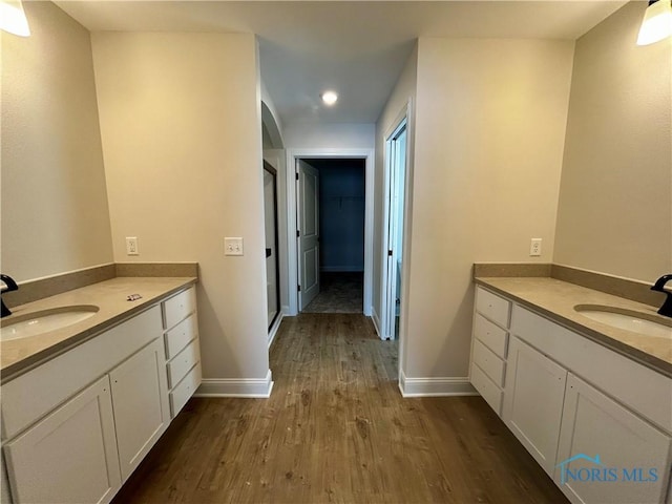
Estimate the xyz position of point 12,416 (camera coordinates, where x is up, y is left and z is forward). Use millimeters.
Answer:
(-469, 925, 782)

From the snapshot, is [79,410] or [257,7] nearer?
[79,410]

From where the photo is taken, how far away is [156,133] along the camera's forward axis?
1774 mm

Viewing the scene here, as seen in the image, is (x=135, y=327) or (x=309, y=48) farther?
(x=309, y=48)

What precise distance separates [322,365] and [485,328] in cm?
137

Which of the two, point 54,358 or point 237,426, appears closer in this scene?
point 54,358

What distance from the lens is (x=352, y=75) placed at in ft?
7.14

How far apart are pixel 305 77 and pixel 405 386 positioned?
254 centimetres

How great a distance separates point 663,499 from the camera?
0.84 m

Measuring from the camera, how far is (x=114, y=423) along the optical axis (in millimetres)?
1160

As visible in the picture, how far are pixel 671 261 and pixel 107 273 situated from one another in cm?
304

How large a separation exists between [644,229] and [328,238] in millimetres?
5357

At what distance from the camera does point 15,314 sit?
116 centimetres

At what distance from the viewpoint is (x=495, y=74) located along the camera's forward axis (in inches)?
69.2

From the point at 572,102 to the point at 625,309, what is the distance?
4.32ft

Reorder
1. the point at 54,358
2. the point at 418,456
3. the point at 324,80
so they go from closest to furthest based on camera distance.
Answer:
1. the point at 54,358
2. the point at 418,456
3. the point at 324,80

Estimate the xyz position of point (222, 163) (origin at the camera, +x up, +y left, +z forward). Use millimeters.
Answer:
(586, 752, 1809)

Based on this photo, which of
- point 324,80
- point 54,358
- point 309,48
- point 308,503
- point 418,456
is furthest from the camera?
point 324,80

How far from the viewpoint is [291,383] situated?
217cm

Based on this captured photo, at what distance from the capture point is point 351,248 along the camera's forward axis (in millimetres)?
6457

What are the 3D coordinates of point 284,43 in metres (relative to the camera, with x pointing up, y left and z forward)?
(1.36, 0.34, 1.79)

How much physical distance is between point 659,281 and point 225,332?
235cm

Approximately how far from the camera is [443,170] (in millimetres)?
1822
